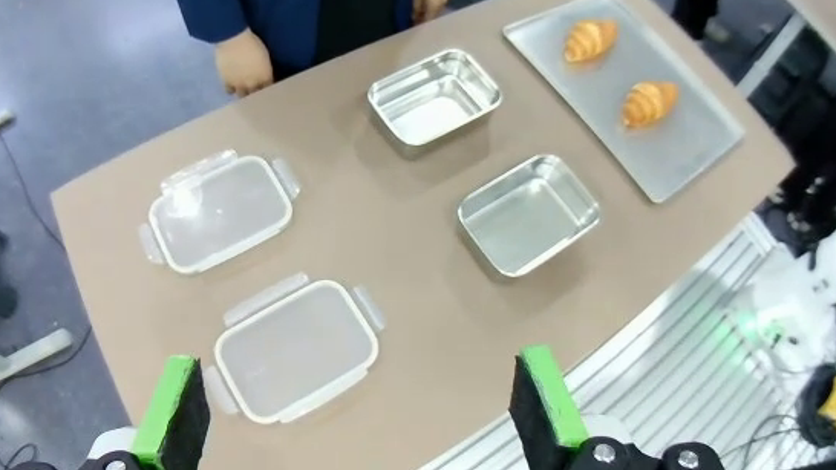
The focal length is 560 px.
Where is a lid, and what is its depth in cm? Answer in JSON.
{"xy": [225, 204], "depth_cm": 76.2}
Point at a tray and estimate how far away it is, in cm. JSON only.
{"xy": [663, 156], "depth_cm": 83.2}
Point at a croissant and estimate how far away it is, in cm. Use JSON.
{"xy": [651, 100], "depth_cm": 83.0}
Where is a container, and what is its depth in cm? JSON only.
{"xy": [532, 212], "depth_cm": 77.7}
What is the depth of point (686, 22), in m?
2.161
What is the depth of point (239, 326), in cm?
68.6
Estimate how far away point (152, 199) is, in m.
0.767
